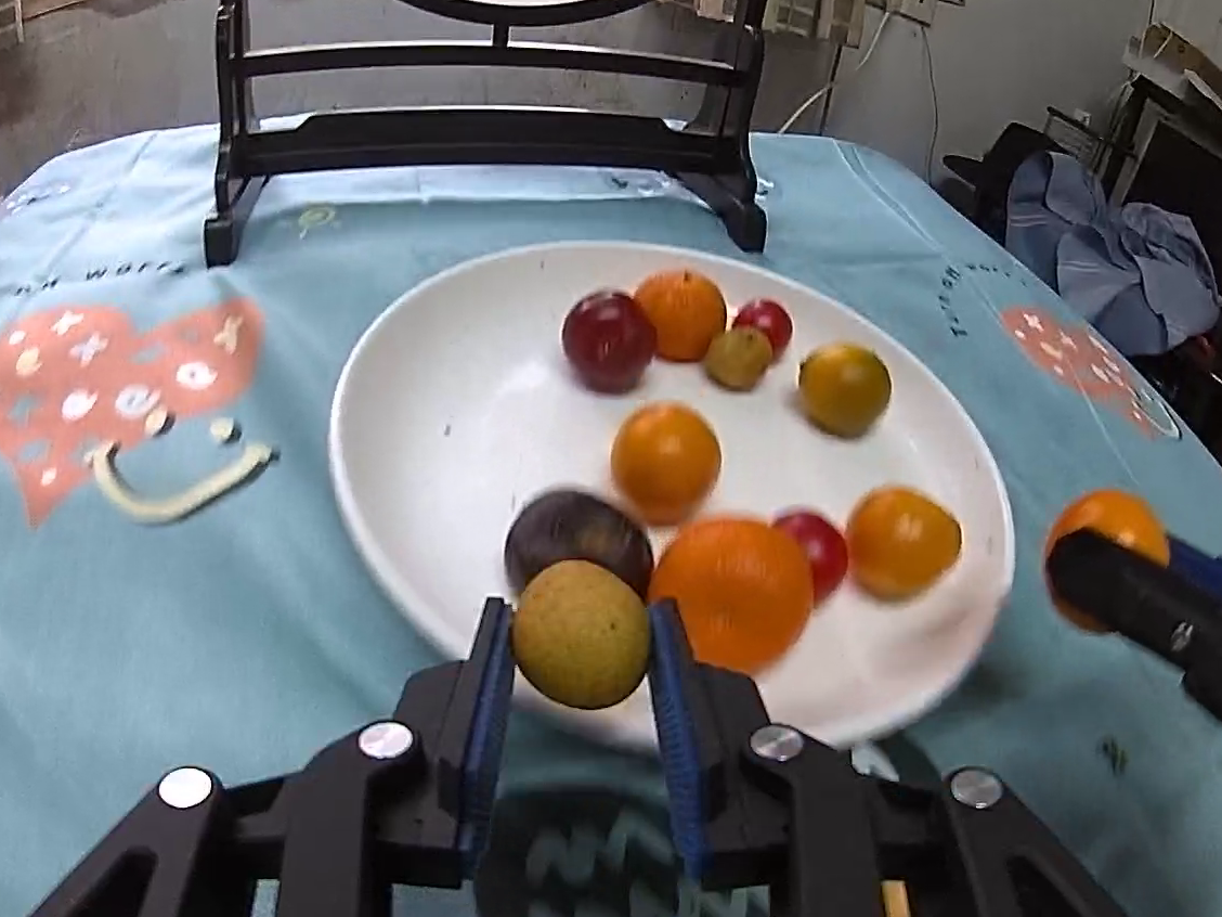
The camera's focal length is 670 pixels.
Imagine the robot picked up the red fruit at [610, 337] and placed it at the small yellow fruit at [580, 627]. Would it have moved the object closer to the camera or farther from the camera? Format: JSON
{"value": "closer"}

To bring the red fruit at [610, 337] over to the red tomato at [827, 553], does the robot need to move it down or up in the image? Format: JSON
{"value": "down"}

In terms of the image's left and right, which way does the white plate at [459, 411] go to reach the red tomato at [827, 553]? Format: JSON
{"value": "right"}

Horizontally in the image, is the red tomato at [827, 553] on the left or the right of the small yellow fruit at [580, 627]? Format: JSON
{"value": "right"}

